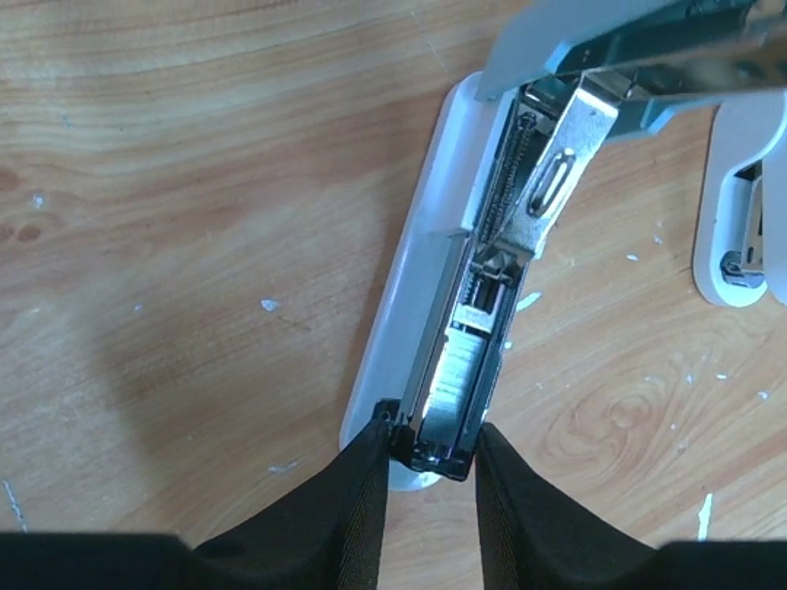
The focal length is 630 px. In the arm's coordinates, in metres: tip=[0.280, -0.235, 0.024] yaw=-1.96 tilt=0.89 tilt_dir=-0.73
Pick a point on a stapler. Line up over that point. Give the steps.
Stapler: pixel (604, 64)
Spot straight below the gripper: (429, 434)
Gap right in the picture ≈ 0.014 m
Gap up in the picture ≈ 0.073 m
Picture right, in the arm's axes = (cos(yaw), sin(yaw)) = (cos(-1.96), sin(-1.96)) = (-0.379, -0.925)
Picture up, in the arm's axes = (-sin(yaw), cos(yaw)) = (0.925, -0.379)
Move = gap right × picture right + gap up × picture up = 0.014 × (-0.379, -0.925) + 0.073 × (0.925, -0.379) = (0.062, -0.041) m
New position = tip + move = (0.280, -0.235) + (0.062, -0.041) = (0.342, -0.276) m
Distance to move = √(0.062² + (-0.041)²) = 0.074 m
Lined up before the move (within 0.02 m)? 0.074 ≥ 0.02, so no
